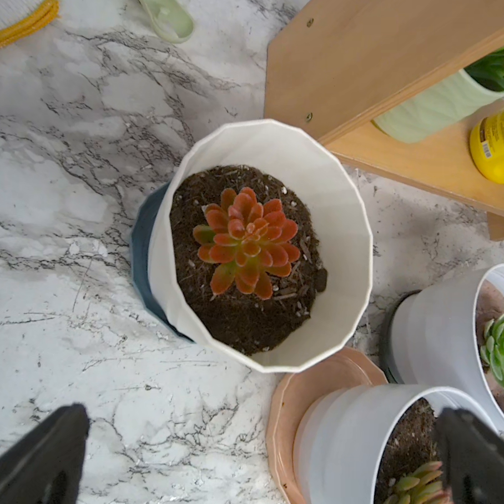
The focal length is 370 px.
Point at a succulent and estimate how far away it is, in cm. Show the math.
Position in the image: (247, 234)
Endpoints: (244, 187), (248, 293)
Apparent size = sqrt((248 - 244)**2 + (293 - 187)**2) = 106 px
Real size ~ 6.1 cm
Depth = focal length * real size / apparent size = 370 * 6.1 / 106 = 21.3 cm
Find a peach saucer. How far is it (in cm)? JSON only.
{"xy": [347, 368], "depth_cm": 35.0}
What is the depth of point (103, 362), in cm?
26.9
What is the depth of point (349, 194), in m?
0.26
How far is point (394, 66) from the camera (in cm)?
25.5
